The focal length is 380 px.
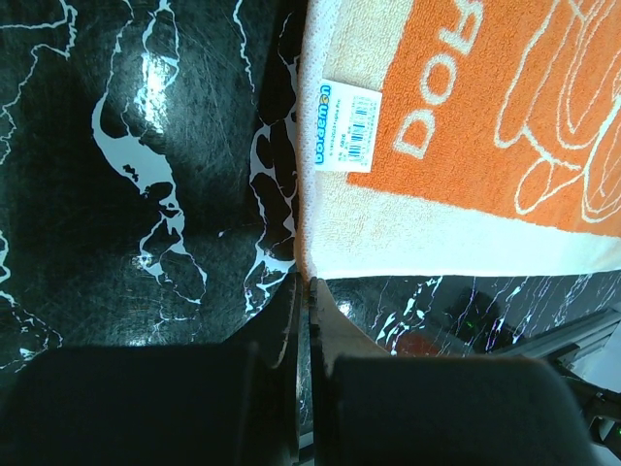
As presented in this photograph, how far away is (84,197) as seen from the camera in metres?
0.124

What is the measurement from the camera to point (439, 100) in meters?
0.186

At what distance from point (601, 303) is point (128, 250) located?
67.1 cm

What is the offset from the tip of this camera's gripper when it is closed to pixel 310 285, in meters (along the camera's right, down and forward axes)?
(0.001, -0.003, -0.020)

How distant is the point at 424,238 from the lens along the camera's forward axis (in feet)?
0.747

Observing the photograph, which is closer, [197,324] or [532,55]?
[197,324]

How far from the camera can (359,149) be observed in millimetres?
173

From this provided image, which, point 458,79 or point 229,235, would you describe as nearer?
point 229,235

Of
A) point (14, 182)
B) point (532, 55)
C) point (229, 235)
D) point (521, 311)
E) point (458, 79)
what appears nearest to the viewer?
point (14, 182)

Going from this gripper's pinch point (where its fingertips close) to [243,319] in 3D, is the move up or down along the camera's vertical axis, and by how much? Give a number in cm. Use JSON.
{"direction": "down", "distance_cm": 2.2}

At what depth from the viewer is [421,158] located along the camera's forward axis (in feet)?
0.645

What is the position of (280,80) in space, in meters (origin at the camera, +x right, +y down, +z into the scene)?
(-0.012, -0.059, 0.143)

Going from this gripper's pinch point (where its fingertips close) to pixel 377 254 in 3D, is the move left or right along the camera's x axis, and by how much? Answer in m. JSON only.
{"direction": "right", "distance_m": 0.039}

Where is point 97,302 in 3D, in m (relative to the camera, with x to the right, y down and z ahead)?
(-0.081, 0.025, 0.142)

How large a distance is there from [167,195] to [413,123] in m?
0.119

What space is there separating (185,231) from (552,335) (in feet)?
1.730

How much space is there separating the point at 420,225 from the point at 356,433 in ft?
0.653

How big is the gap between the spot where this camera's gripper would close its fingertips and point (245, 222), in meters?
0.039

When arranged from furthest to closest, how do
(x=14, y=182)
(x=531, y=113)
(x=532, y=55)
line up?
1. (x=531, y=113)
2. (x=532, y=55)
3. (x=14, y=182)

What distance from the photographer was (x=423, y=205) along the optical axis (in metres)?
0.214

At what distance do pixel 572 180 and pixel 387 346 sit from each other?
0.669 ft

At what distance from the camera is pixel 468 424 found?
30mm

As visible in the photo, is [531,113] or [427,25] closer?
[427,25]

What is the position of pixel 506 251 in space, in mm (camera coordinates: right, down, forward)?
(153, 12, 295)

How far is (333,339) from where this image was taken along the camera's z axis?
8.3 centimetres

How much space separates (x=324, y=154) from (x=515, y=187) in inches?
6.59

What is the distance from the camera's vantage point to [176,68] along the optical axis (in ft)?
0.400
